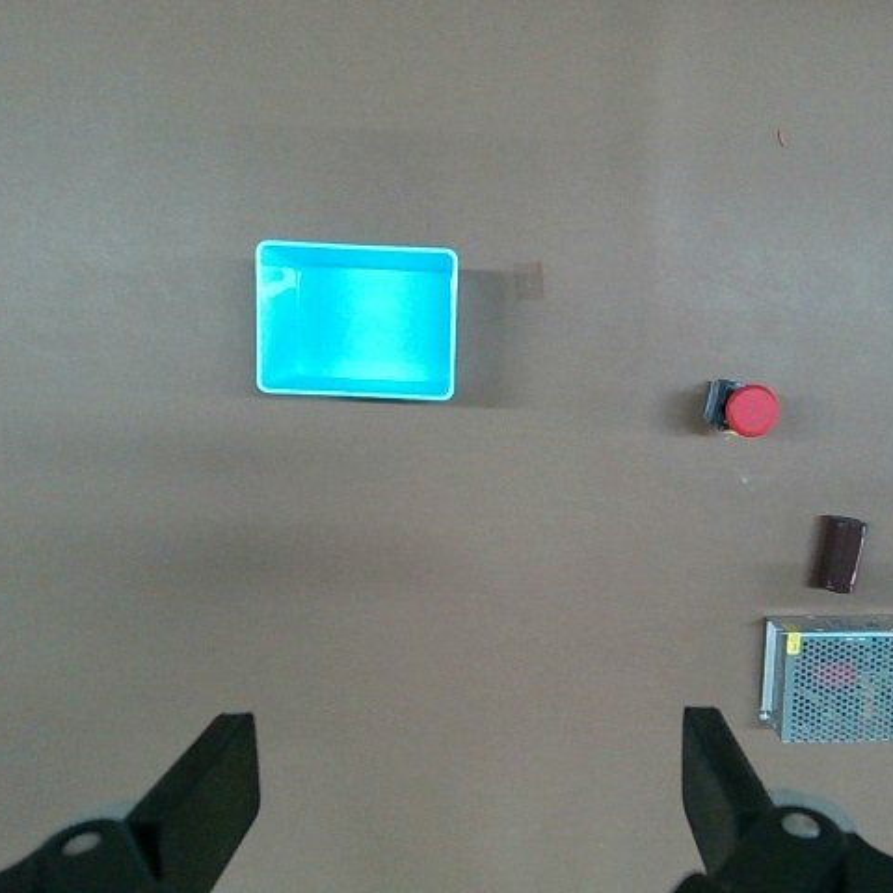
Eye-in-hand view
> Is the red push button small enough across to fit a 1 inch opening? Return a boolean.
false
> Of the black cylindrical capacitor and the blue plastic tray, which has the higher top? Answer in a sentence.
It's the blue plastic tray.
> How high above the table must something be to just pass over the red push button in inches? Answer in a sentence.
It reaches 3 inches.
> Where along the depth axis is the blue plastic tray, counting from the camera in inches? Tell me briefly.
Maybe 23 inches.
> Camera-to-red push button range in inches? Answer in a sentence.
Its depth is about 21 inches.
